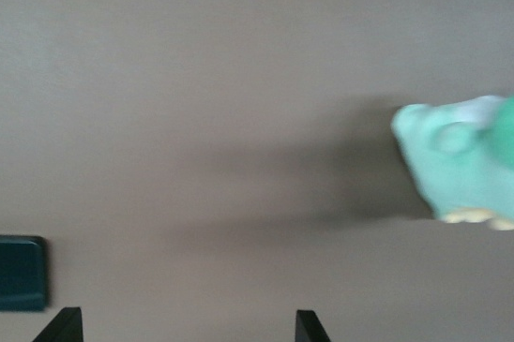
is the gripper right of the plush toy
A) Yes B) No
B) No
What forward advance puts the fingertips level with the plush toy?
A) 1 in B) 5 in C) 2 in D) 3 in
B) 5 in
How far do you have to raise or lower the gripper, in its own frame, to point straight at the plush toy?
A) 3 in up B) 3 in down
A) 3 in up
